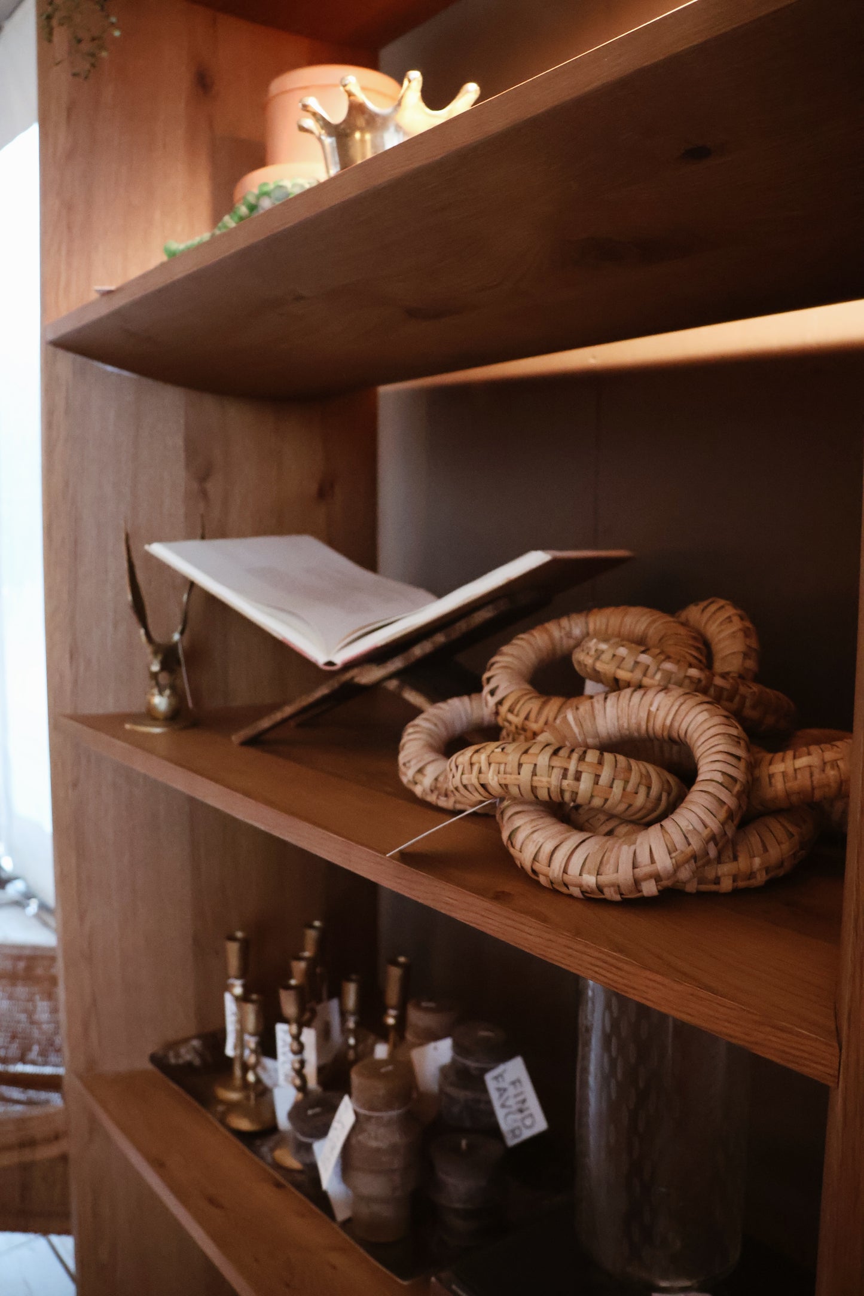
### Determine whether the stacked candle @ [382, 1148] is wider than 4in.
no

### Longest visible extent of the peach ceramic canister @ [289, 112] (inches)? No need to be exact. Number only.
6

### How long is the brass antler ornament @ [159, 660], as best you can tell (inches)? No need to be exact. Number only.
7

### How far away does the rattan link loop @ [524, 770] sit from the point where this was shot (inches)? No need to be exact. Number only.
28

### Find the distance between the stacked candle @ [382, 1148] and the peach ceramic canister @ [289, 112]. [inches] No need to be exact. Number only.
33

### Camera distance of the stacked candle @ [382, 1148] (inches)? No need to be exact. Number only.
39

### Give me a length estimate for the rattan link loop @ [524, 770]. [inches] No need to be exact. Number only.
6

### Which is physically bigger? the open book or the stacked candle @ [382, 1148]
open book

